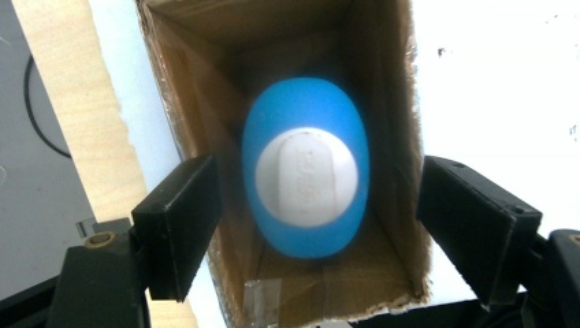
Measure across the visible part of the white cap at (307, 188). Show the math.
Physical size ≈ 3.1 cm
Edge pixels: (307, 129), (307, 226)
Size in pixels = 226 − 129 = 97 px
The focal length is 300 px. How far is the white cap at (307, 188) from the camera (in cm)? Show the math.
Distance from the camera = focal length × physical size ÷ size in pixels = 300 × 3.1 ÷ 97 = 9.6 cm
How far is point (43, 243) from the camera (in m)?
1.09
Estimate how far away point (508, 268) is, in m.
0.07
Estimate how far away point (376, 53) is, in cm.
14.7
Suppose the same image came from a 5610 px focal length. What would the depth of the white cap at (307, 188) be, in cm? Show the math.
Distance from the camera = focal length × physical size ÷ size in pixels = 5610 × 3.1 ÷ 97 = 179.3 cm
